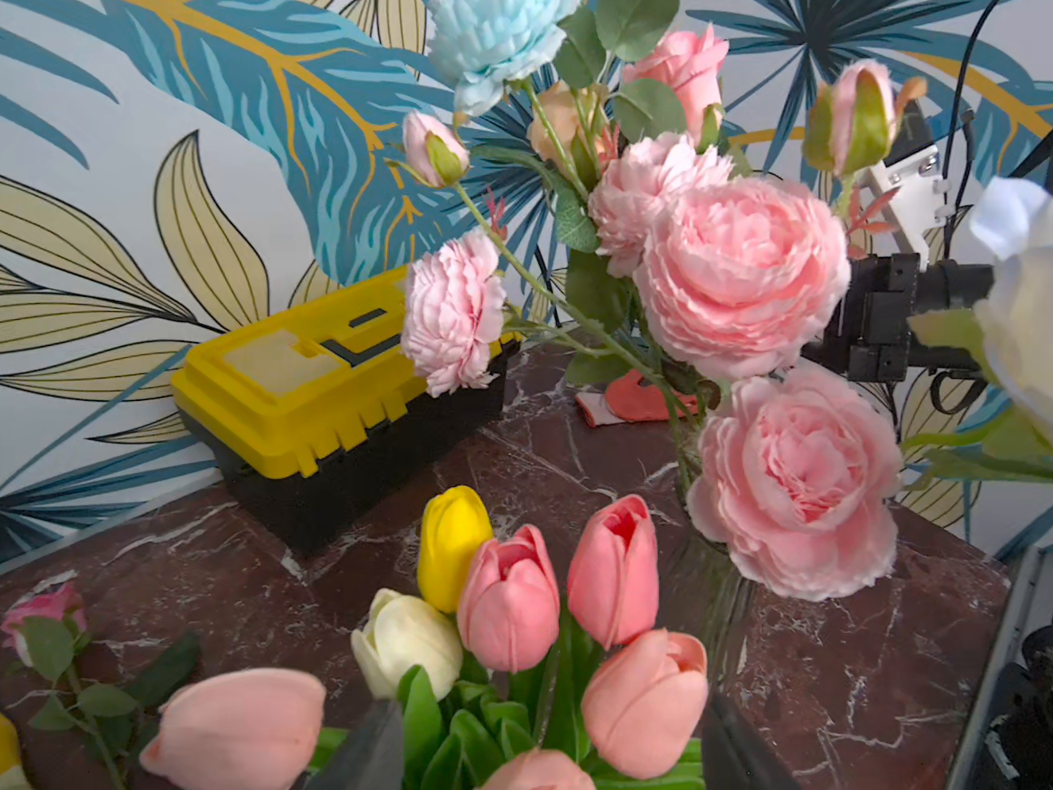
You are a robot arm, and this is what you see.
Q: Suppose the hot-pink rose at (x=796, y=442) gets towed away from the pink carnation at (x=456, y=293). Which side of the hot-pink rose at (x=796, y=442) is at the back, left or right?
1: left
2: right
A: 1
Q: Printed on a clear overhead transparency and flipped over, which side of the pink carnation would the hot-pink rose at (x=796, y=442) show up on, right or left?
1: right
2: left
A: 2
